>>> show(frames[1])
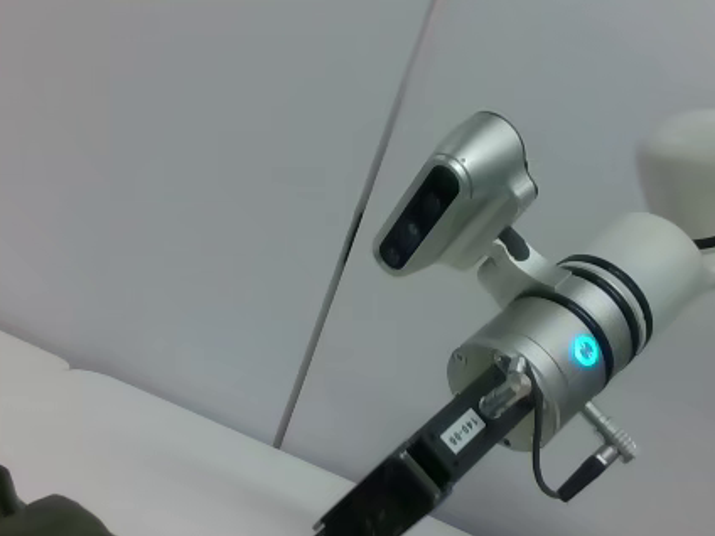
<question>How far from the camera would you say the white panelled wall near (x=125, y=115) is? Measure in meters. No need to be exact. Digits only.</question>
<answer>0.89</answer>
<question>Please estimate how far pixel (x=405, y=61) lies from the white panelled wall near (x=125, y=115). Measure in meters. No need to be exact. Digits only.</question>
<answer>0.25</answer>
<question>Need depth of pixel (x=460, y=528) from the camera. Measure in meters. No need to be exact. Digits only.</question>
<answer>0.81</answer>
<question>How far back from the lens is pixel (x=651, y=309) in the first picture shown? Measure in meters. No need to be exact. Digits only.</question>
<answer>0.53</answer>
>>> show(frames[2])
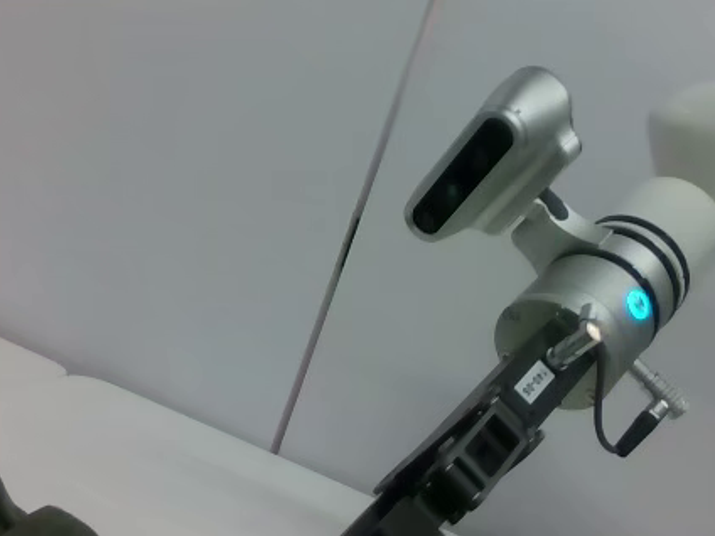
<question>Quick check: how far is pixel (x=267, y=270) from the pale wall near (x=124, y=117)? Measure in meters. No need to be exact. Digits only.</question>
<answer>0.19</answer>
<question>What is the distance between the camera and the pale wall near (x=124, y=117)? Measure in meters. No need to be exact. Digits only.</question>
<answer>0.89</answer>
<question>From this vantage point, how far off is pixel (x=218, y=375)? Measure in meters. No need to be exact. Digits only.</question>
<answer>0.86</answer>
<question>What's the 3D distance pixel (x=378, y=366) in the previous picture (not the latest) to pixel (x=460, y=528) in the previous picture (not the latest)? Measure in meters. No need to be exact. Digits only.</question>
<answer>0.14</answer>
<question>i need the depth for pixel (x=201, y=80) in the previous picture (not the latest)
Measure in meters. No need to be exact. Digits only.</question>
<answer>0.88</answer>
